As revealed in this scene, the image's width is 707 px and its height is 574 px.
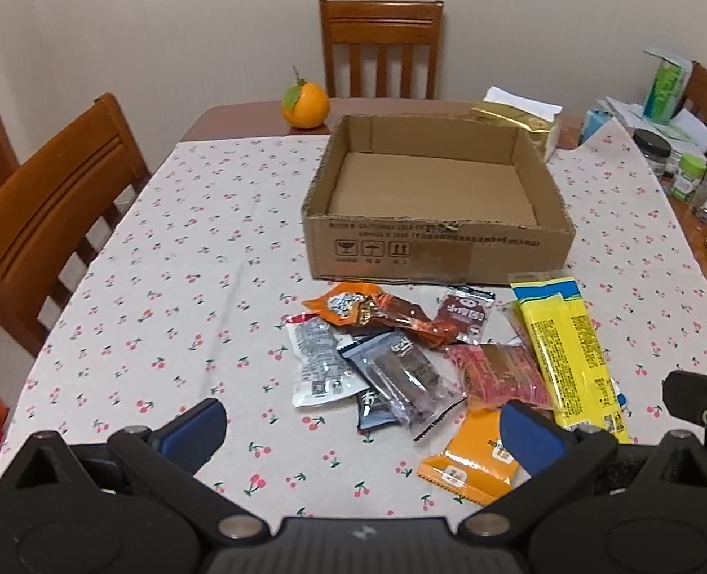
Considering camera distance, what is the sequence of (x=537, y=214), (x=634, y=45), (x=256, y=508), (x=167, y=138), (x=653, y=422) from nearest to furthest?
(x=256, y=508), (x=653, y=422), (x=537, y=214), (x=634, y=45), (x=167, y=138)

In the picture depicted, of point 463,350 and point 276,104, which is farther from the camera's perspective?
point 276,104

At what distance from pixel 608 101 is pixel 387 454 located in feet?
4.629

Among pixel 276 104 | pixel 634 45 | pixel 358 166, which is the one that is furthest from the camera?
pixel 634 45

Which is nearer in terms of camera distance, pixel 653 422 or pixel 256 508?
pixel 256 508

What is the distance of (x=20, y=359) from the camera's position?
1.237m

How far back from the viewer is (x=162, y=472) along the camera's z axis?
72 mm

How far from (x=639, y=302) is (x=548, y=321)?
0.560ft

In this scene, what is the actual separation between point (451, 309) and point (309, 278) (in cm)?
14.3

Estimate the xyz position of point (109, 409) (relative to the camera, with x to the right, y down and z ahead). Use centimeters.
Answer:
(-21.8, 10.7, 31.5)

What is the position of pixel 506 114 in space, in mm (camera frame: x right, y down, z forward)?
(231, -267, 575)

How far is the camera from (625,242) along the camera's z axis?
17.83 inches

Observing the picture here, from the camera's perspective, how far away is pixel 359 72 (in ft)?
4.102

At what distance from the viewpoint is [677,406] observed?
11.8cm

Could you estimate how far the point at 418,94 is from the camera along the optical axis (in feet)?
4.268

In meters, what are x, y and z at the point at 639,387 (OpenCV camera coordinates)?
(0.261, 0.090, 0.311)

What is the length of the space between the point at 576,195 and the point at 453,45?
0.973m

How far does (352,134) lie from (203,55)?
3.554 feet

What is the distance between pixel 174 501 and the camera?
6.3cm

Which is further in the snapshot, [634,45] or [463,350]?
[634,45]

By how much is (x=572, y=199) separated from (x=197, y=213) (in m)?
0.503

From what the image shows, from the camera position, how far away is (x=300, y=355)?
35.0cm

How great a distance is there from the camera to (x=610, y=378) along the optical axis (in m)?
0.293
